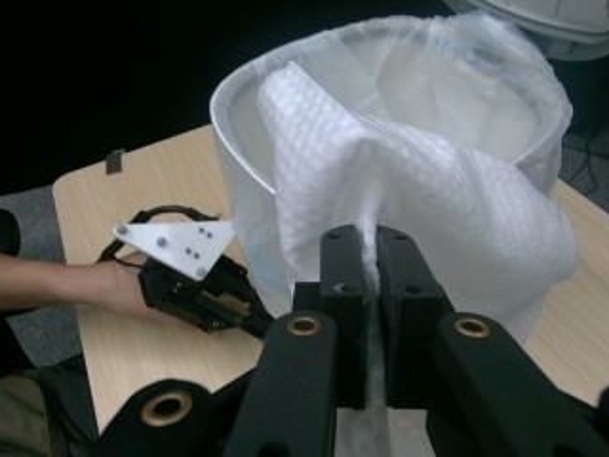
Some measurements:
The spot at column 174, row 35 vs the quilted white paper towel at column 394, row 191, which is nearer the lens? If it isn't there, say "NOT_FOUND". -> The quilted white paper towel at column 394, row 191, I think.
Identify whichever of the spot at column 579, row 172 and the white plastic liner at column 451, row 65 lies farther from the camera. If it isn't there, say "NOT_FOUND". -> Farther: the spot at column 579, row 172
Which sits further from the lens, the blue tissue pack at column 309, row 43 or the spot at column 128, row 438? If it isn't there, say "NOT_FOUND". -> NOT_FOUND
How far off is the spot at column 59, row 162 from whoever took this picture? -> The depth is 128.7 cm.
